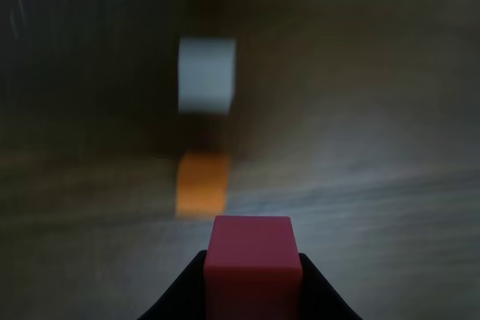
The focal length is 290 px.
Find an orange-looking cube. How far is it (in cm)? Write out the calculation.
Pixel: (203, 183)
Edges: (177, 183), (226, 185)
Size in pixels = sqrt((226 - 177)**2 + (185 - 183)**2) = 49 px
Actual size ~ 2.6 cm
Depth = focal length * actual size / size in pixels = 290 * 2.6 / 49 = 15.4 cm
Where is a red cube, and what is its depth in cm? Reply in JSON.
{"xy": [250, 260], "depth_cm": 8.4}
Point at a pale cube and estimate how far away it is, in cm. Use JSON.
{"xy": [207, 74], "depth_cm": 16.2}
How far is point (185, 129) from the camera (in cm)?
17.0
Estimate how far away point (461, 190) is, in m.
0.189
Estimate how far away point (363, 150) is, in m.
0.178
